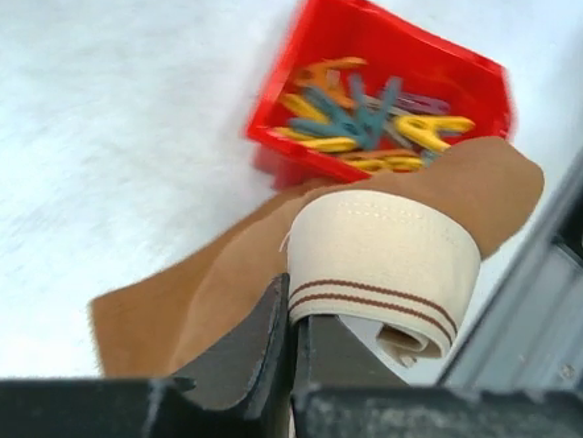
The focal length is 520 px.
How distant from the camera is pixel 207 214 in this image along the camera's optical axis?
36.5 centimetres

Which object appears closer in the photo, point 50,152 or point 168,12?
point 50,152

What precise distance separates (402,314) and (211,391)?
0.063 m

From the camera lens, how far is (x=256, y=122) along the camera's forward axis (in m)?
0.301

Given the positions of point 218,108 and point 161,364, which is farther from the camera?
point 218,108

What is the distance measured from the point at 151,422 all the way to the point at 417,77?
366mm

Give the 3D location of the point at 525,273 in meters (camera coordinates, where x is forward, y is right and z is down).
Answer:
(0.396, 0.184, 0.043)

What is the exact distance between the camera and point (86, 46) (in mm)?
377

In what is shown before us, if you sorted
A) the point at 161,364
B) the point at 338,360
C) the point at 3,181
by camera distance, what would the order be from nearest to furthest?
the point at 338,360 → the point at 161,364 → the point at 3,181

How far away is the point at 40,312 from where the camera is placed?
33.5 cm

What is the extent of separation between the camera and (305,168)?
0.336 meters

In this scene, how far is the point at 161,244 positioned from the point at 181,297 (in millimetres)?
42

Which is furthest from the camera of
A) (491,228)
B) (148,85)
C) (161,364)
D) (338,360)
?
(148,85)

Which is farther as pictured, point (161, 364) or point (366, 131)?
point (366, 131)

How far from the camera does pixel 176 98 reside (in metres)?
0.380

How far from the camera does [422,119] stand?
0.376m

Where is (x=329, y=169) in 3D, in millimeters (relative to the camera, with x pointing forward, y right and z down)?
(304, 22, -29)

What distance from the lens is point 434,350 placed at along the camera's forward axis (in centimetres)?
13.2

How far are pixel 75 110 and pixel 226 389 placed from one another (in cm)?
34.1

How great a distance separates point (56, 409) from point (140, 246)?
33.2cm

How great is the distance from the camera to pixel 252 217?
0.366 meters

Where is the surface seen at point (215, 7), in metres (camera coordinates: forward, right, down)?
(0.400, -0.057, -0.161)

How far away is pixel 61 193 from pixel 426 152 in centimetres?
25.6
